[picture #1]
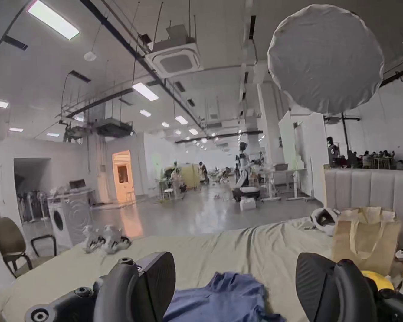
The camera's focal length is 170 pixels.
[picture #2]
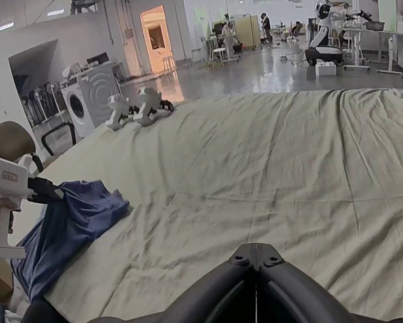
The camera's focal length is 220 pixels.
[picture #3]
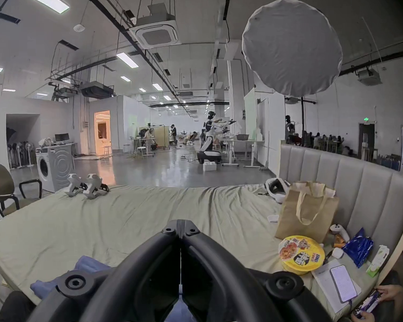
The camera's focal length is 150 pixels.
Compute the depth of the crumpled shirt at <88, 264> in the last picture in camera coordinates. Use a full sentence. From where the picture was taken, the crumpled shirt at <88, 264> in the last picture is about 1.1 ft away.
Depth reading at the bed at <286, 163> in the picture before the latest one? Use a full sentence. The camera depth at the bed at <286, 163> in the picture before the latest one is 1.7 ft.
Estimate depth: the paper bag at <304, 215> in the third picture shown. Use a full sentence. By my estimate, the paper bag at <304, 215> in the third picture shown is 1.4 ft from the camera.
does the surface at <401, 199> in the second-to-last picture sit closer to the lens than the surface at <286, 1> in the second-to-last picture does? Yep
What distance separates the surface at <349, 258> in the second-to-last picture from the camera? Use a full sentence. The distance from the camera to the surface at <349, 258> in the second-to-last picture is 0.9 ft.
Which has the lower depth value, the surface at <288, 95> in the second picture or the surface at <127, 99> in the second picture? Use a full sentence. Of the surface at <288, 95> in the second picture and the surface at <127, 99> in the second picture, the lower depth value goes to the surface at <288, 95> in the second picture.
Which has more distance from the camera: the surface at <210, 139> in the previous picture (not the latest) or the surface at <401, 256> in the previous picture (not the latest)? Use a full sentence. Seen from the camera, of the surface at <401, 256> in the previous picture (not the latest) and the surface at <210, 139> in the previous picture (not the latest) the further one is the surface at <210, 139> in the previous picture (not the latest).
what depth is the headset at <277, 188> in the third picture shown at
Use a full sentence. Measured from the camera, the headset at <277, 188> in the third picture shown is 3.4 ft away.
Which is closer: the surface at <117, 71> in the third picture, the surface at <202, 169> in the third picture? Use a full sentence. Of the two, the surface at <117, 71> in the third picture and the surface at <202, 169> in the third picture, the one nearest the camera is the surface at <202, 169> in the third picture.
